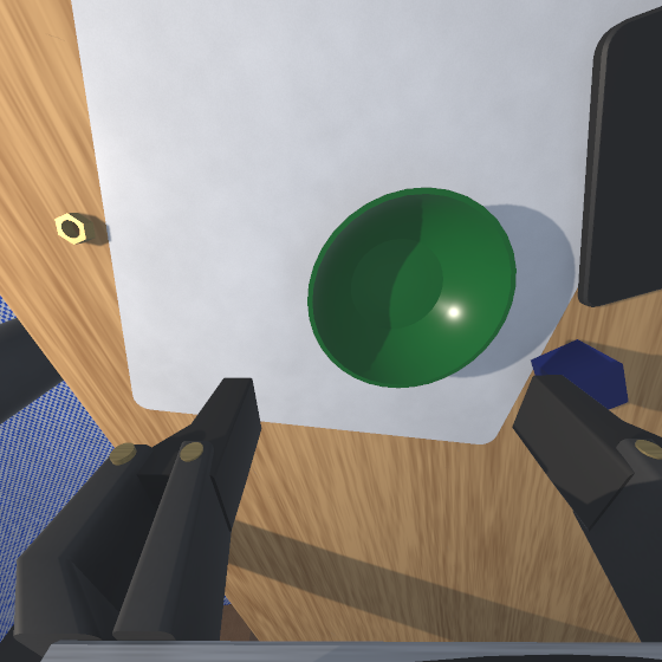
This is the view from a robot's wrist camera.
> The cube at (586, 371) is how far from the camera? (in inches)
The range from the camera to the cube at (586, 371) is 7.9 inches.
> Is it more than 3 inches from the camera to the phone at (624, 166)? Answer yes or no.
yes
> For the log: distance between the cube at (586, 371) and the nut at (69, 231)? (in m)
The estimated distance from the nut at (69, 231) to the cube at (586, 371) is 0.359 meters.
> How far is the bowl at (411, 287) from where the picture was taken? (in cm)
The camera is separated from the bowl at (411, 287) by 19.9 centimeters.
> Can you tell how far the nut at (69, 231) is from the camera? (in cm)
The nut at (69, 231) is at a depth of 17.8 centimeters.
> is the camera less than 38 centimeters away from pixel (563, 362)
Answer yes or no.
yes
